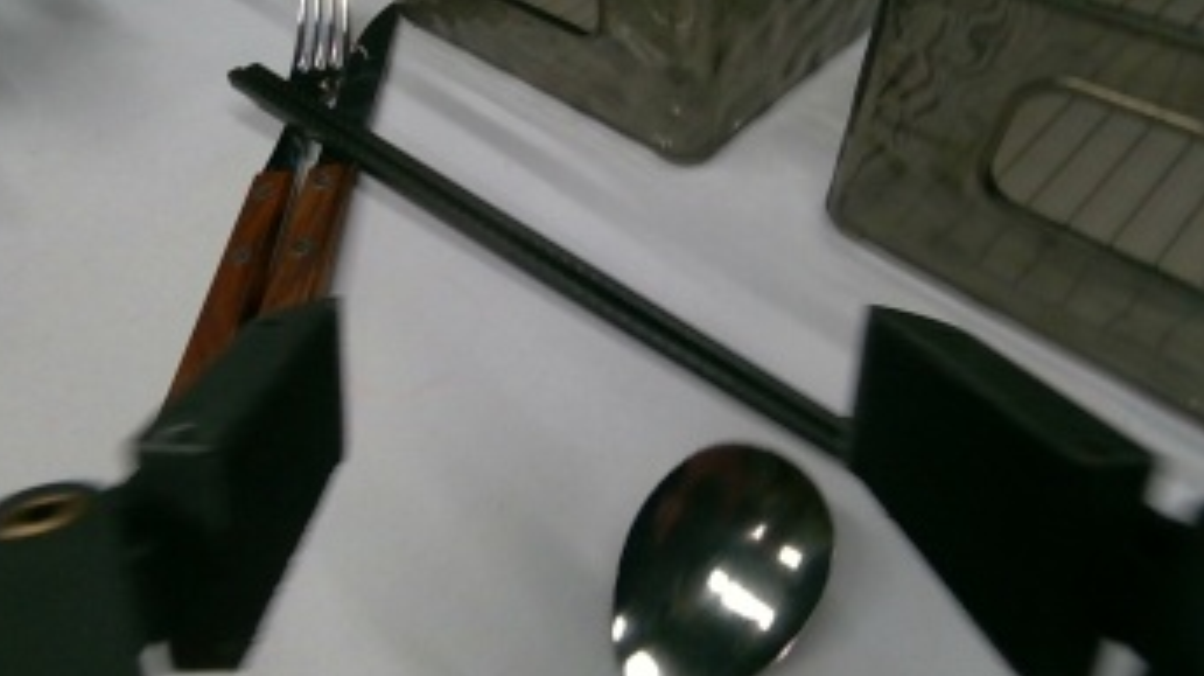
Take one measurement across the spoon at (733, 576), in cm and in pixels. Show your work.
True size ≈ 3.8 cm
Opposite edges: (617, 576), (827, 576)
Size in pixels = 827 − 617 = 210 px
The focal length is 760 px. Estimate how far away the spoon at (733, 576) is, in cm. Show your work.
Distance = focal length × true size / size in pixels = 760 × 3.8 / 210 = 13.8 cm
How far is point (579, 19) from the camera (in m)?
0.278
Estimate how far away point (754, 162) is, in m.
0.225
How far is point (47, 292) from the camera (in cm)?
22.9
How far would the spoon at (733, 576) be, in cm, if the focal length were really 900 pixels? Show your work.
Distance = focal length × true size / size in pixels = 900 × 3.8 / 210 = 16.3 cm
